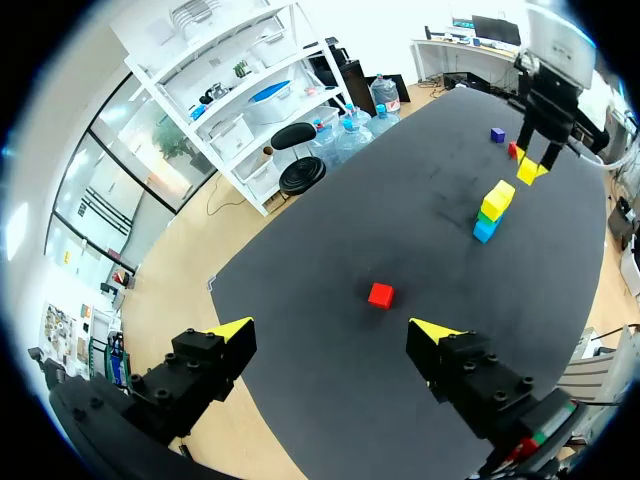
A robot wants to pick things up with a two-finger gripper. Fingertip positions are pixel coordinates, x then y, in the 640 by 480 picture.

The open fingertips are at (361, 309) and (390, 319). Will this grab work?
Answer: No

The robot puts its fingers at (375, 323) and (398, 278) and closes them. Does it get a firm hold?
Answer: Yes

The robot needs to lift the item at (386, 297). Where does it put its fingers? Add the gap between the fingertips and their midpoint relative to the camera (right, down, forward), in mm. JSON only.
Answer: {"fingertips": [[367, 294], [398, 302]], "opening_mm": 53, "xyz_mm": [83, 86, 318]}

